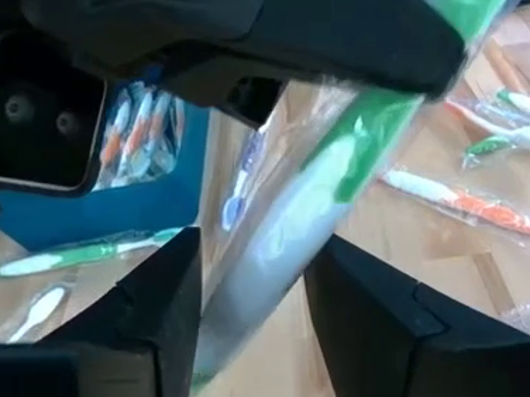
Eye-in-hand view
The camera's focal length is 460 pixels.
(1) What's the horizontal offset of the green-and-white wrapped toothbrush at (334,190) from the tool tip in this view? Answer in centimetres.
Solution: right: 1.2 cm
